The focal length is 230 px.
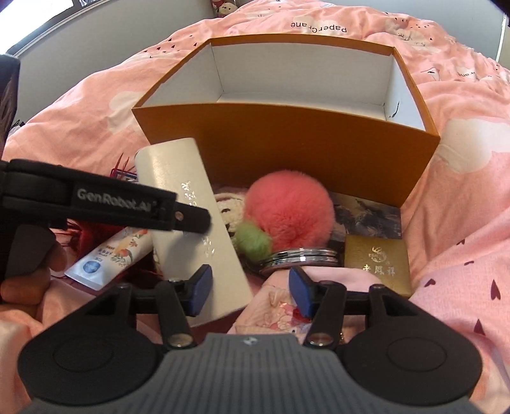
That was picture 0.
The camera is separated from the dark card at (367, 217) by 22 centimeters.
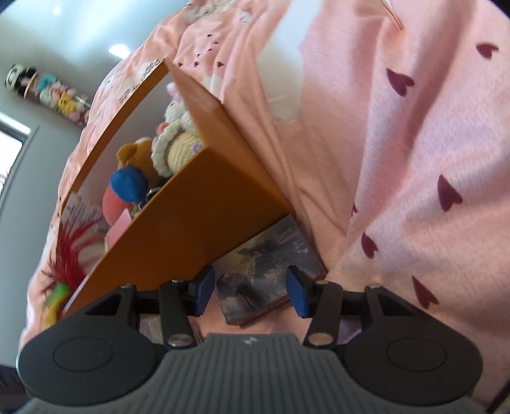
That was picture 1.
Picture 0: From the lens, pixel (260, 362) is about 5 centimeters away.
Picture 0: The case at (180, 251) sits 17 centimeters from the camera.
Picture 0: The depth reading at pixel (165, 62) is 41 centimeters.
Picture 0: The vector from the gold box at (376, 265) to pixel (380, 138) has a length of 10 centimeters.
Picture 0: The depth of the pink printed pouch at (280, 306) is 15 centimeters.
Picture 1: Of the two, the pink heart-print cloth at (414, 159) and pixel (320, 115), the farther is pixel (320, 115).
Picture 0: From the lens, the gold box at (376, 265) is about 17 centimeters away.
